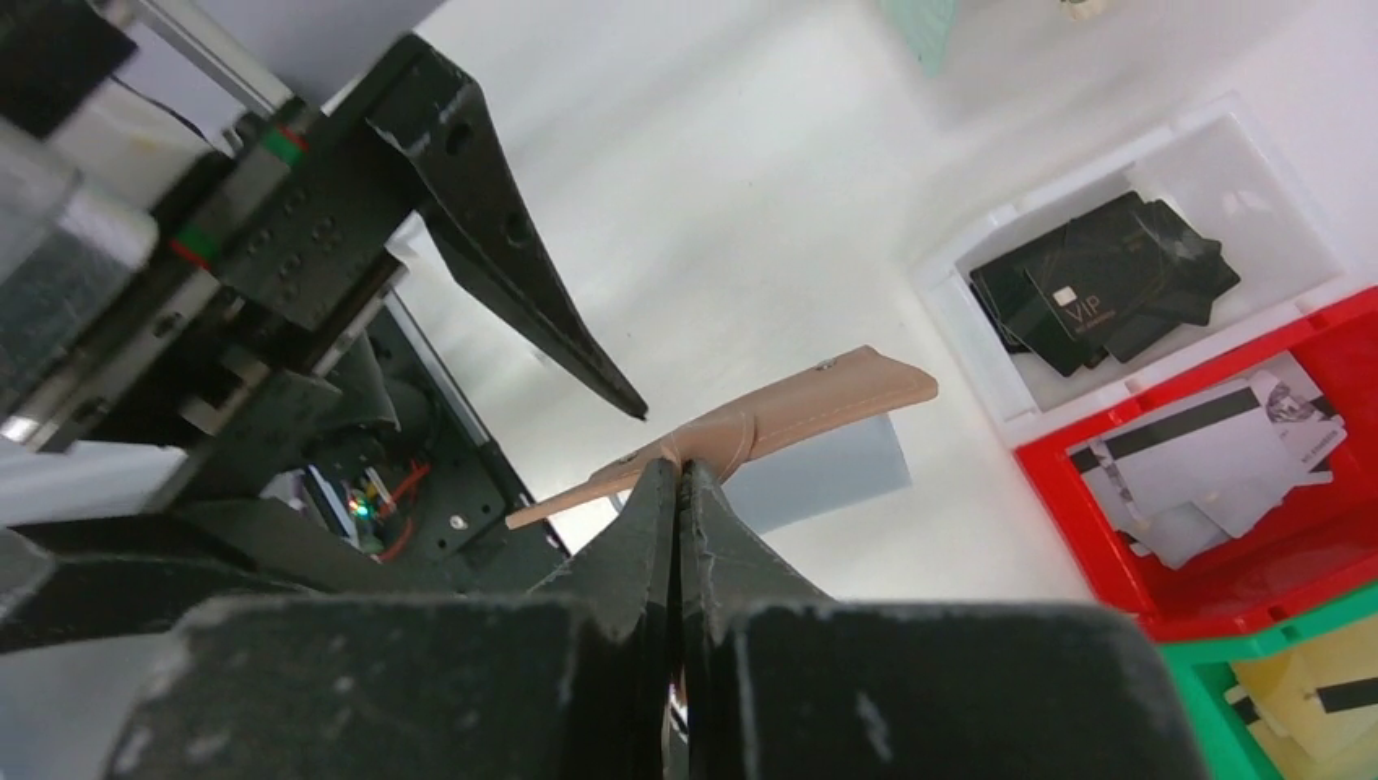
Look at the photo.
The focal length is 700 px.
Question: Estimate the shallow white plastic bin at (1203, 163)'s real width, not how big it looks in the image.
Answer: About 11.7 cm across.

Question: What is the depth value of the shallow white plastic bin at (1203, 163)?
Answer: Somewhere near 39.0 cm.

